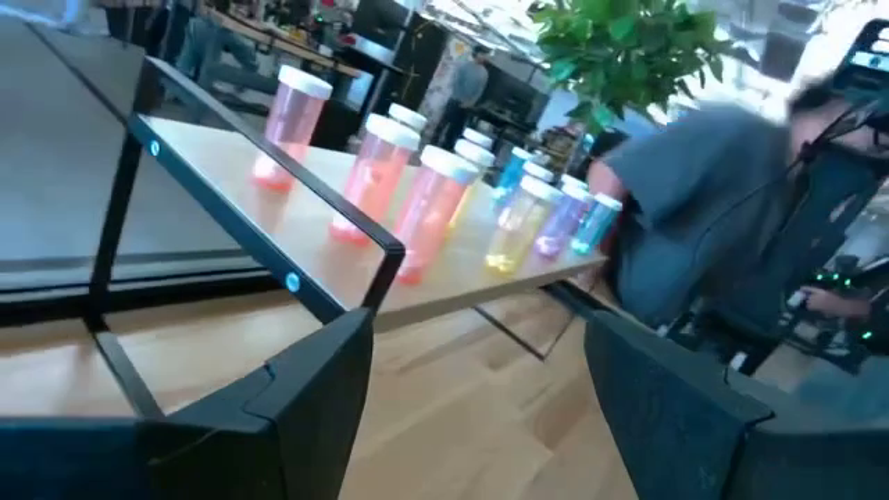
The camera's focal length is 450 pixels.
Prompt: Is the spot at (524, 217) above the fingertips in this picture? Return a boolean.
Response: True.

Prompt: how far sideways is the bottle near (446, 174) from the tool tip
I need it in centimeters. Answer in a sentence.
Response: Relative to the jaws, the side-to-side position of the bottle near (446, 174) is 1.1 cm to the left.

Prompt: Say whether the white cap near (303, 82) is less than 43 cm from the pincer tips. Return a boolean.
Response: True

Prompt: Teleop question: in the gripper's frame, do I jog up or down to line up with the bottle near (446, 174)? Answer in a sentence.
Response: In the end effector's frame, the vertical direction toward the bottle near (446, 174) is up.

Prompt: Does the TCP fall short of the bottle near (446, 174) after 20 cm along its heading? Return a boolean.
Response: False

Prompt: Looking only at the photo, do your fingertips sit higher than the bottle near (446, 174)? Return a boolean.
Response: False.

